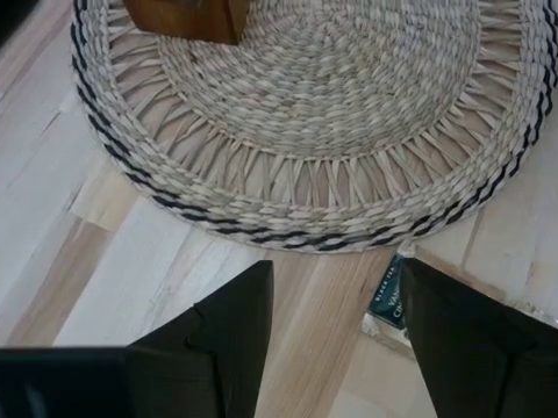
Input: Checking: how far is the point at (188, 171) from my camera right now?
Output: approx. 263 mm
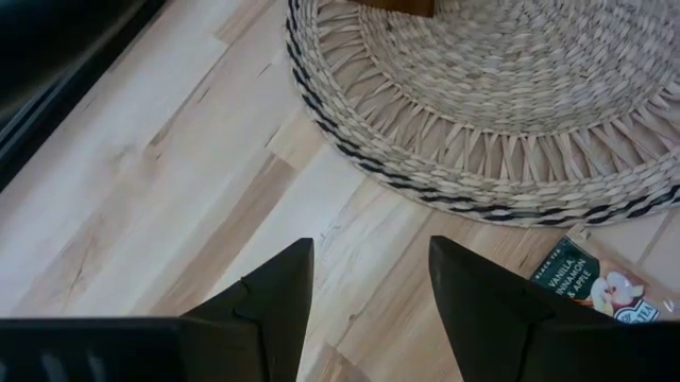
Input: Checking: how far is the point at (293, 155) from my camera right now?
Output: approx. 272 mm
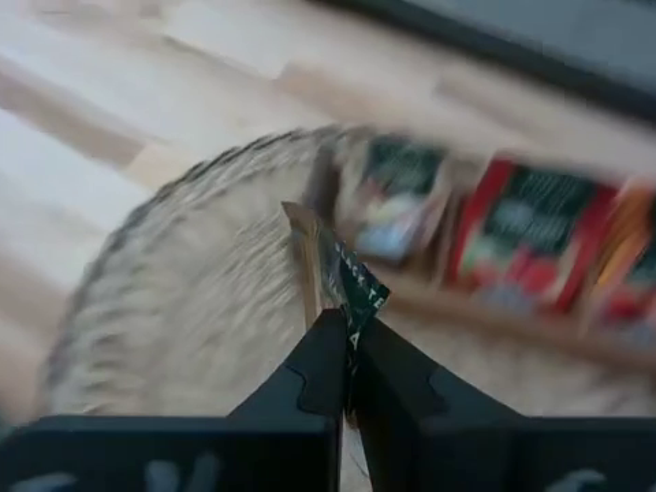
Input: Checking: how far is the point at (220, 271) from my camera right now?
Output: approx. 294 mm
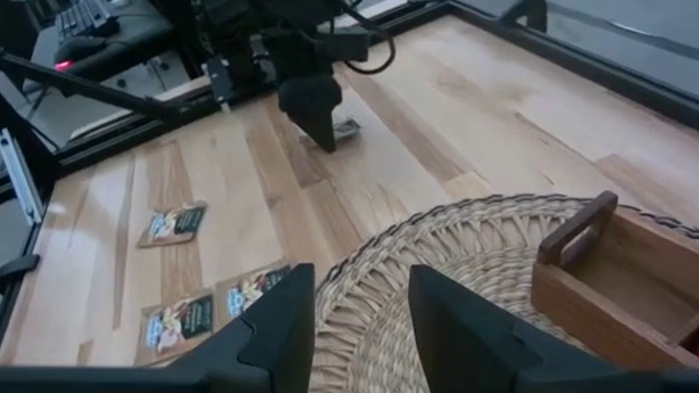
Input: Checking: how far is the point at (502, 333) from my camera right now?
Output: approx. 70 mm
